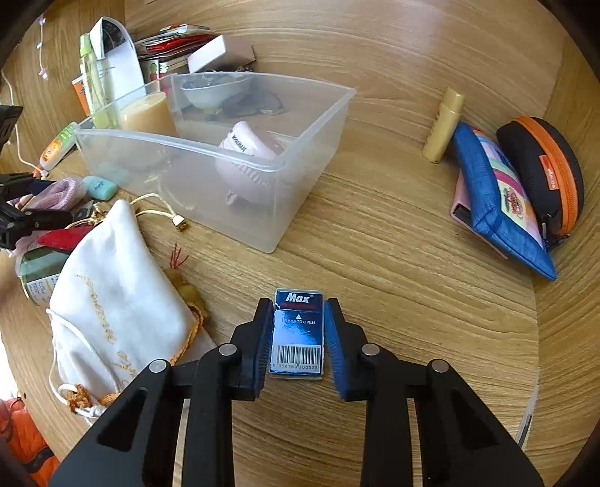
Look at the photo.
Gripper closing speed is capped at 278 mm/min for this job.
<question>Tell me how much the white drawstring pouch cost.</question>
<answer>The photo can't tell me what the pouch cost.</answer>
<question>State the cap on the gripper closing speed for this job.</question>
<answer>278 mm/min</answer>
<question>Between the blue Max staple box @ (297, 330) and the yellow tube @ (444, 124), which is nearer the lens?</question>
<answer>the blue Max staple box</answer>
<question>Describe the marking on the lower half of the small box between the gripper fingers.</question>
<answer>It has a black-and-white barcode printed on it.</answer>
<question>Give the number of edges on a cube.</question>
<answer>12 edges</answer>
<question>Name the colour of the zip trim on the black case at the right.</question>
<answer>Orange</answer>
